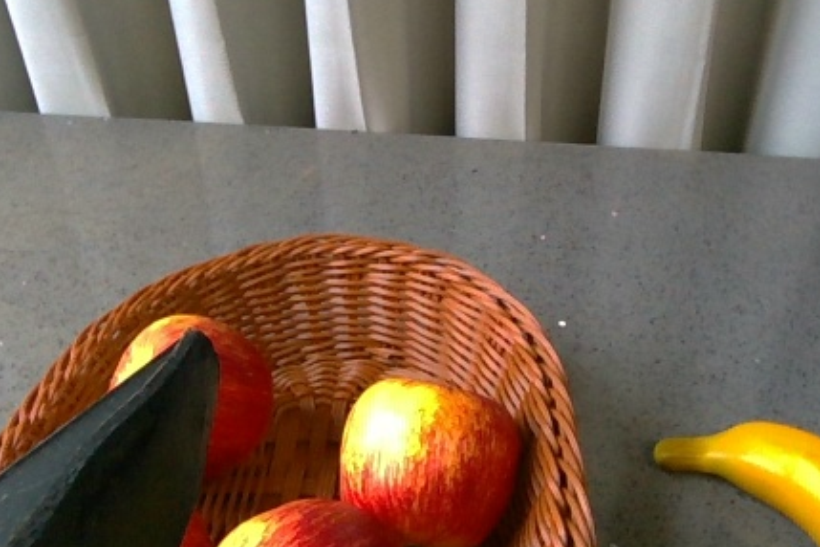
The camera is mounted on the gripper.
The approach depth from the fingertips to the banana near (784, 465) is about 17 centimeters.
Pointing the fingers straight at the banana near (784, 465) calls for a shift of 15 centimeters right and 21 centimeters down.
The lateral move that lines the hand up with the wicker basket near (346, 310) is 7 centimeters left.
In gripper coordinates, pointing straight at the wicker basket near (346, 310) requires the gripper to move down.
